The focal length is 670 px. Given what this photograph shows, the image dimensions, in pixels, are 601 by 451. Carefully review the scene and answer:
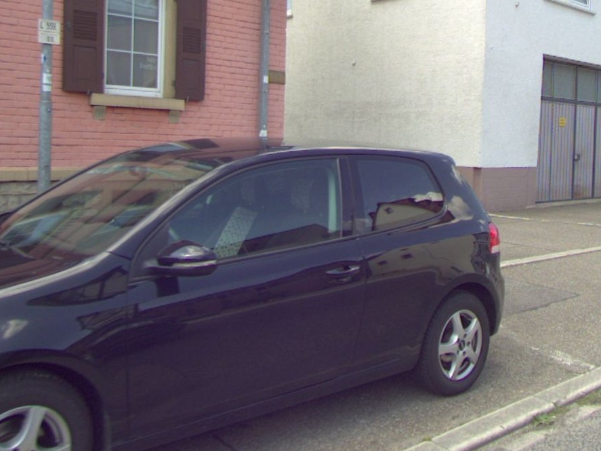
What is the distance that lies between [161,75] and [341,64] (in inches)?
326

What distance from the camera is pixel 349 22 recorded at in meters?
16.2

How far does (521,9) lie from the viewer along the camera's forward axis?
1385cm

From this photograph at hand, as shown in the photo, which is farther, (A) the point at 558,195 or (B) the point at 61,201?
(A) the point at 558,195

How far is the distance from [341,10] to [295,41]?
1.94 meters

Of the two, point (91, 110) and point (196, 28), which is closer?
point (91, 110)

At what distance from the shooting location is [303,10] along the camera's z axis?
17.6 meters

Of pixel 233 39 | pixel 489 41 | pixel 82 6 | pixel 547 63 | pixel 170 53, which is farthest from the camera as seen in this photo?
pixel 547 63

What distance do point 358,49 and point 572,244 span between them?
8135 mm

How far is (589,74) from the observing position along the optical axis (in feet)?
54.8

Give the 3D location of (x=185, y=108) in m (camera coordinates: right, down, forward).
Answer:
(-1.57, -1.55, 9.14)

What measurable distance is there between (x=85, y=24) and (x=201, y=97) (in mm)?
1842

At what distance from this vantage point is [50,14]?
7.79 metres

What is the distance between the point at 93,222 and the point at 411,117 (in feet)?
38.6

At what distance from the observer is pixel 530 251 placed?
28.9 ft

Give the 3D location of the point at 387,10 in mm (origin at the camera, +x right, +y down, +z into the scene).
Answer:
(2039, -4790, 15162)

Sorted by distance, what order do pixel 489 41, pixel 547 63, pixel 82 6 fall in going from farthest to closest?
1. pixel 547 63
2. pixel 489 41
3. pixel 82 6

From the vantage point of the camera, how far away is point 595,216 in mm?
13264

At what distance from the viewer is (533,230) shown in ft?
35.8

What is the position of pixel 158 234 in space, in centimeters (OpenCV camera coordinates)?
(-93, 5, 449)

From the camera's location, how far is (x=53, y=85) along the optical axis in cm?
795

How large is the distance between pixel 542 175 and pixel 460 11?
444cm

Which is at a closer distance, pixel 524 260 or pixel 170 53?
pixel 524 260
